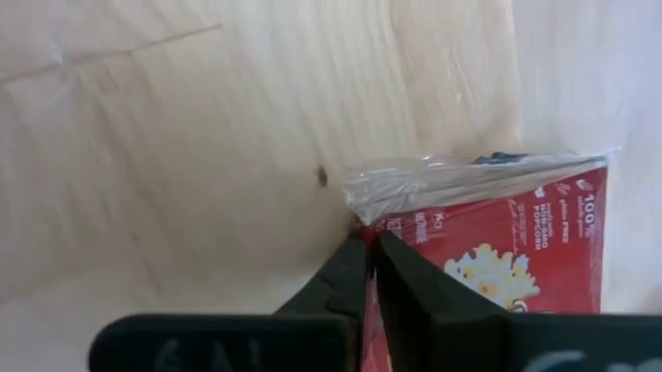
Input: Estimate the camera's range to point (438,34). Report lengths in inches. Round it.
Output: 3
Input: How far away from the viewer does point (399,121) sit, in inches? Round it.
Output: 4
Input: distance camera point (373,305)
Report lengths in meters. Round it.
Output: 0.10
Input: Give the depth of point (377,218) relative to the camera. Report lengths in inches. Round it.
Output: 4
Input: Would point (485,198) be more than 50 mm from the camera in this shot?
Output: Yes.
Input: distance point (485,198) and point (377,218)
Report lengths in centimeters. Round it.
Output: 4
